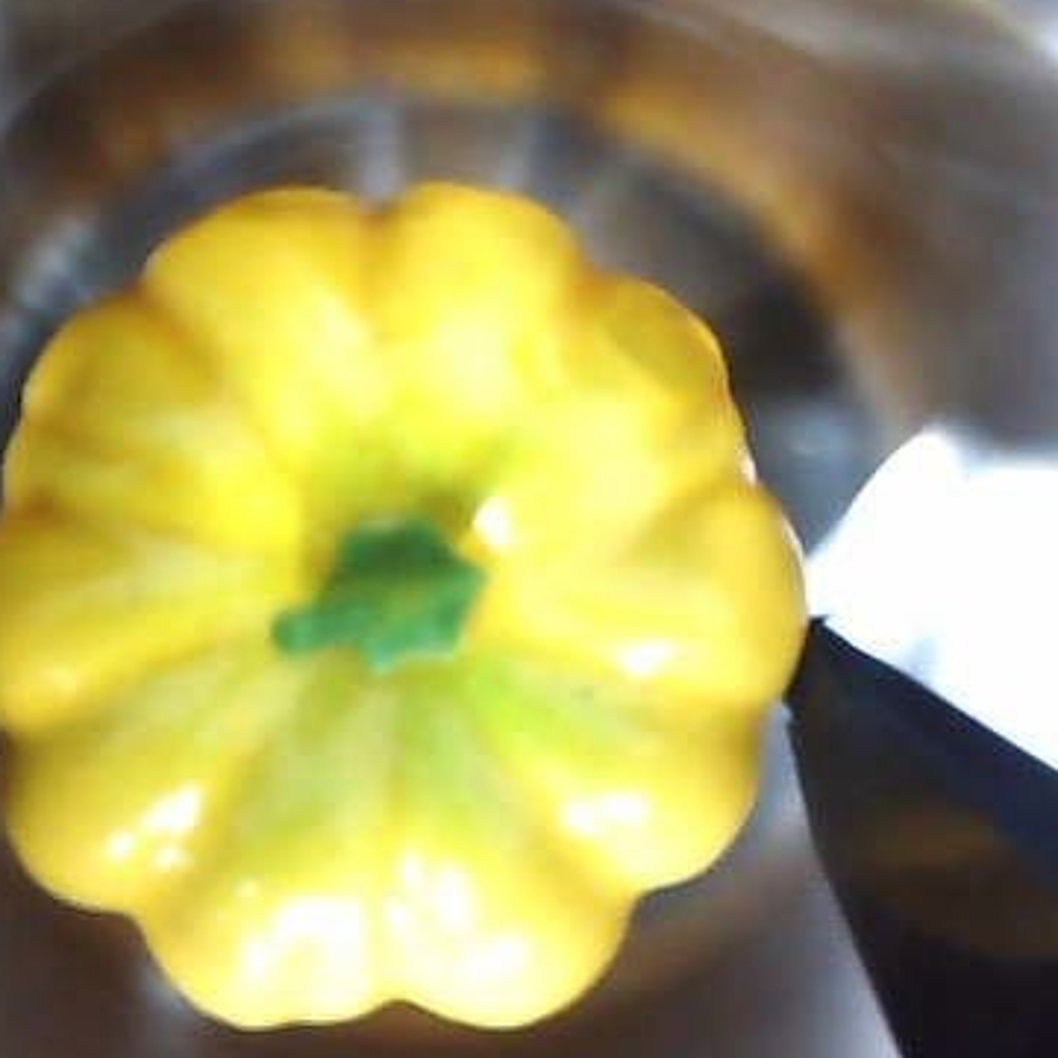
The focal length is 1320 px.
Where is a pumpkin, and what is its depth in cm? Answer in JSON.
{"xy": [380, 598], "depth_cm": 9.7}
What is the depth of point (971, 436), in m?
0.167
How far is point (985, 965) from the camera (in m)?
0.088
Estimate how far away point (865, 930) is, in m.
0.106
